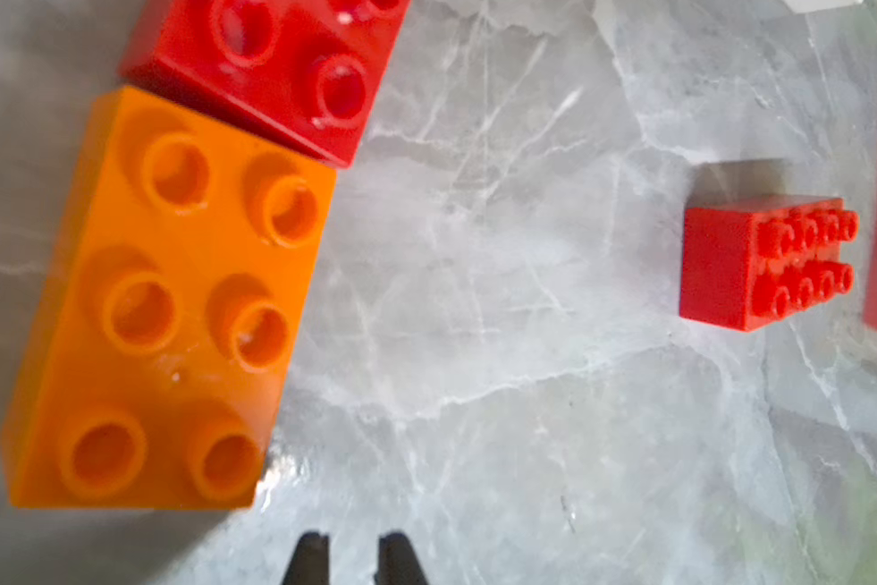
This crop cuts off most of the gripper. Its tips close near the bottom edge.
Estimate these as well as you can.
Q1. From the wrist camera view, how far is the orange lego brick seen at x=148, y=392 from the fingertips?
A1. Around 0.045 metres, I'd say.

